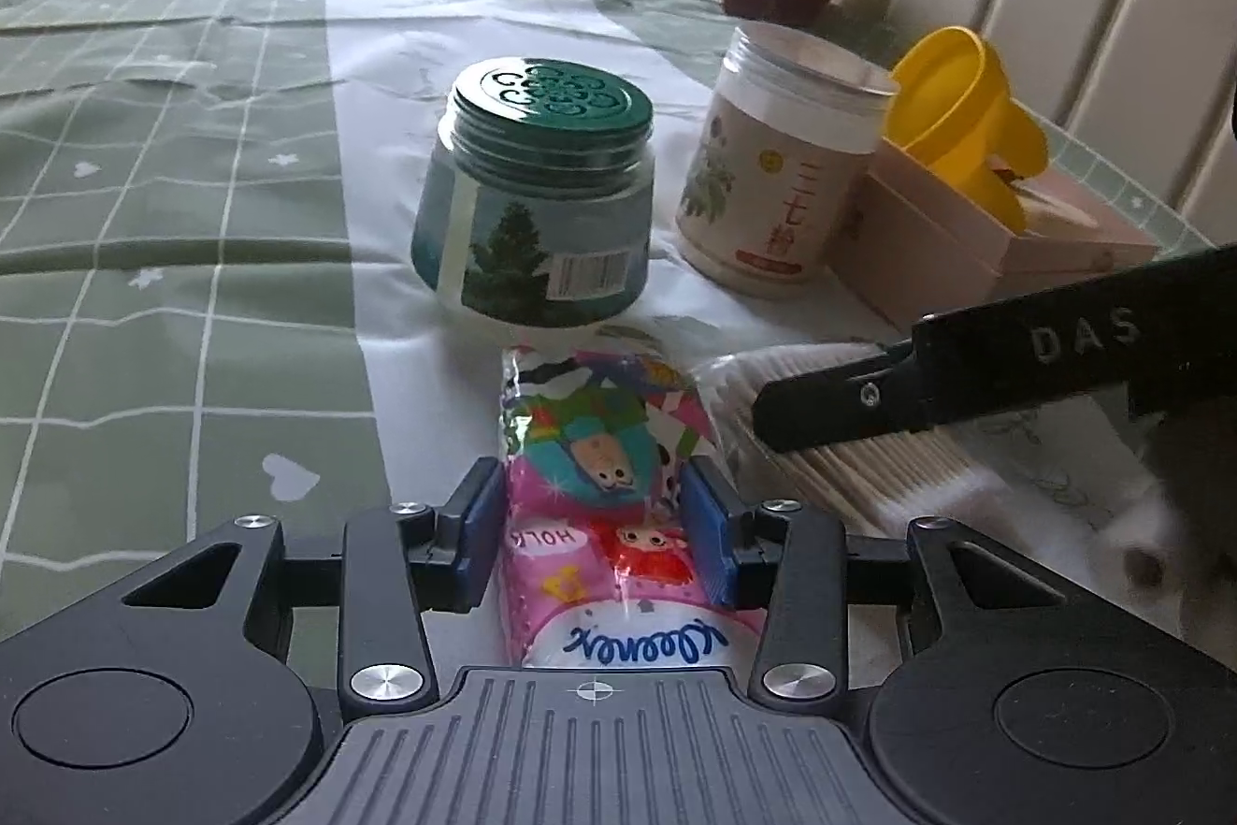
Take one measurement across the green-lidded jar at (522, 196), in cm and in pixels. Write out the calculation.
Actual span ~ 7.5 cm
Edge pixels: (427, 175), (651, 225)
Apparent span = sqrt((651 - 427)**2 + (225 - 175)**2) = 230 px
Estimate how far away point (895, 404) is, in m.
0.132
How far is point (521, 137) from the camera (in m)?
0.200
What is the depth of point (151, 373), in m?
0.173
